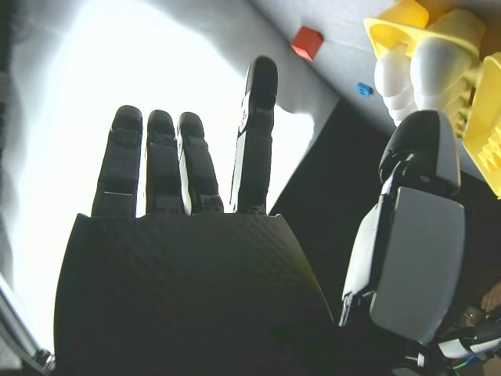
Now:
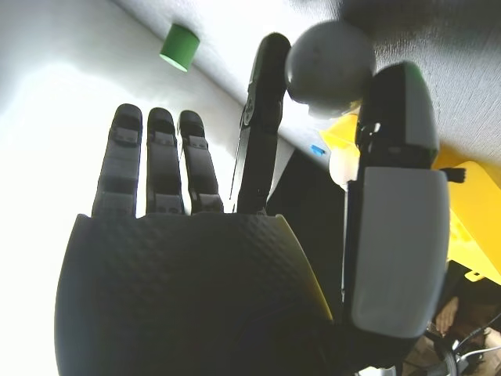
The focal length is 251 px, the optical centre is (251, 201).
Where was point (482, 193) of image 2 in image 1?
out of view
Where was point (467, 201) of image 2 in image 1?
out of view
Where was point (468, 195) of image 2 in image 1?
out of view
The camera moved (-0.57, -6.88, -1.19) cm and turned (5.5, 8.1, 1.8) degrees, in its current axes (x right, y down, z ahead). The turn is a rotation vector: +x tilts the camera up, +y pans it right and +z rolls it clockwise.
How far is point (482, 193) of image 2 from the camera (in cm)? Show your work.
Match in image 1: out of view, so can't triangulate
Estimated depth ≈ 19.0 cm
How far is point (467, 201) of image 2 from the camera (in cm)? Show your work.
Match in image 1: out of view, so can't triangulate
Estimated depth ≈ 18.9 cm
